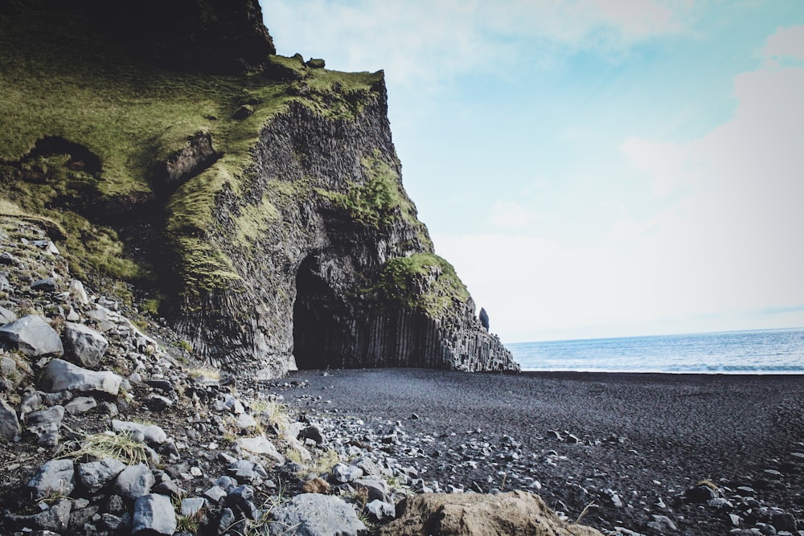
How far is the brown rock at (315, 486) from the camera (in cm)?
407.0
